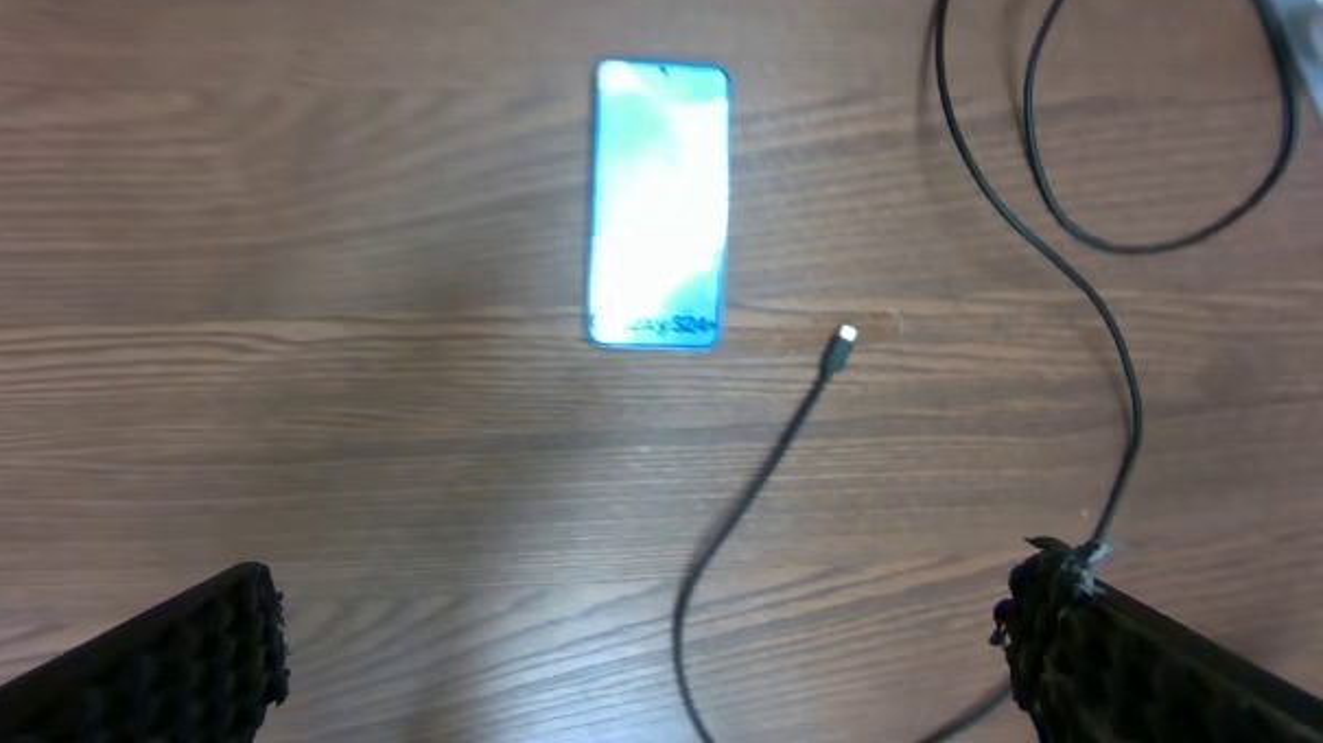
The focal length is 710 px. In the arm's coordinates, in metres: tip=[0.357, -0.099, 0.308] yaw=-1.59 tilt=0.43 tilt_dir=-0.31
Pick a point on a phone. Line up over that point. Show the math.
Phone: at (659, 221)
Going straight down, the gripper lands at: (549, 384)
Gap right in the image ≈ 0.060 m
Gap up in the image ≈ 0.092 m
Image right, in the arm's axes = (cos(yaw), sin(yaw)) = (cos(-1.59), sin(-1.59)) = (-0.019, -1.000)
Image up, in the arm's axes = (-sin(yaw), cos(yaw)) = (1.000, -0.019)
Move = gap right × image right + gap up × image up = 0.060 × (-0.019, -1.000) + 0.092 × (1.000, -0.019) = (0.091, -0.062) m
Goal = tip + move = (0.357, -0.099) + (0.091, -0.062) = (0.448, -0.161) m
Distance to move = √(0.091² + (-0.062)²) = 0.110 m
Lined up before moving (within 0.02 m)? 0.110 ≥ 0.02, so no
